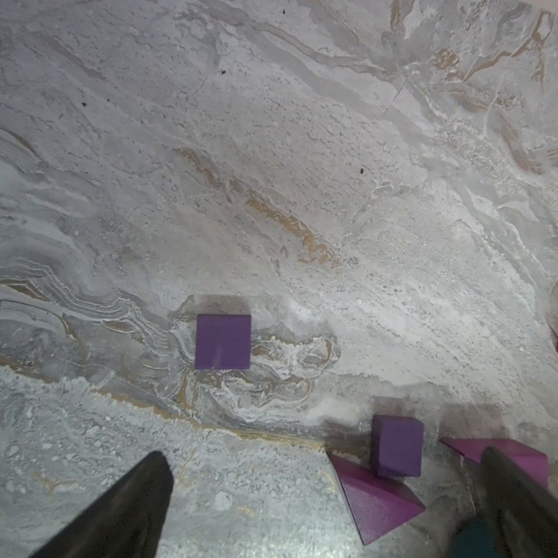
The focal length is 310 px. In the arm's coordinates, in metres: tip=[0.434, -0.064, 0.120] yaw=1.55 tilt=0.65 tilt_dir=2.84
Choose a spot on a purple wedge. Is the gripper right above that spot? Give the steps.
Purple wedge: pixel (373, 502)
Spot straight below the gripper: (291, 397)
Error right in the image: about 0.042 m
Error up in the image: about -0.049 m
Image right, in the arm's axes = (cos(yaw), sin(yaw)) = (cos(1.55), sin(1.55)) = (0.021, 1.000)
Image up, in the arm's axes = (-sin(yaw), cos(yaw)) = (-1.000, 0.021)
Move = error right * image right + error up * image up = 0.042 * (0.021, 1.000) + (-0.049) * (-1.000, 0.021) = (0.050, 0.041) m
Goal = tip + move = (0.434, -0.064) + (0.050, 0.041) = (0.484, -0.023) m
Distance to move = sqrt(0.050^2 + 0.041^2) = 0.065 m
Lined up (within 0.02 m)? 0.065 >= 0.02, so no
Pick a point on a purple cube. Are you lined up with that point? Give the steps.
Purple cube: pixel (222, 341)
Spot straight below the gripper: (291, 397)
Error right in the image: about -0.041 m
Error up in the image: about 0.032 m
Image right, in the arm's axes = (cos(yaw), sin(yaw)) = (cos(1.55), sin(1.55)) = (0.021, 1.000)
Image up, in the arm's axes = (-sin(yaw), cos(yaw)) = (-1.000, 0.021)
Move = error right * image right + error up * image up = -0.041 * (0.021, 1.000) + 0.032 * (-1.000, 0.021) = (-0.033, -0.040) m
Goal = tip + move = (0.434, -0.064) + (-0.033, -0.040) = (0.401, -0.104) m
Distance to move = sqrt((-0.033)^2 + (-0.040)^2) = 0.052 m
Lined up (within 0.02 m)? 0.052 >= 0.02, so no
